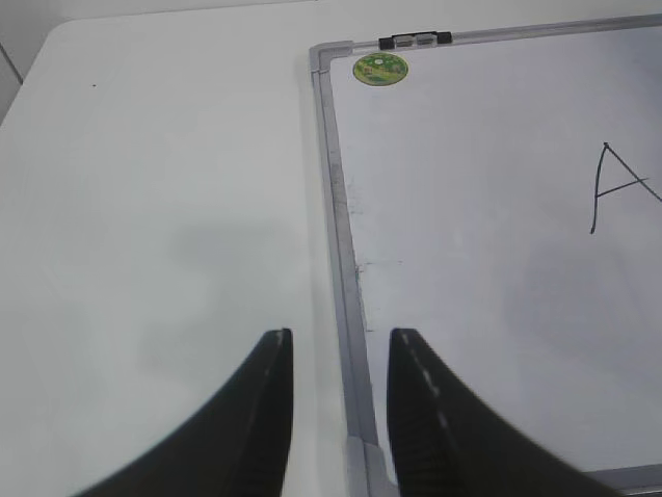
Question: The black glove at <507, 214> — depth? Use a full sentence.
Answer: I'd need a view that shows the black glove, and this one doesn't.

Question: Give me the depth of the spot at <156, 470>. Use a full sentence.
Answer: From the lens, the spot at <156, 470> is about 6.5 cm away.

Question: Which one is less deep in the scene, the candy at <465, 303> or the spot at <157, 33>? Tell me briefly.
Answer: I can't see the candy here.

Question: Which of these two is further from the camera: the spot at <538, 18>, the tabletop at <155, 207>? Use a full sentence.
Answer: Of the spot at <538, 18> and the tabletop at <155, 207>, the more distant from the viewpoint is the spot at <538, 18>.

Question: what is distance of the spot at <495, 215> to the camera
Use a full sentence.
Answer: The distance between the camera and the spot at <495, 215> comes out to 36.5 cm.

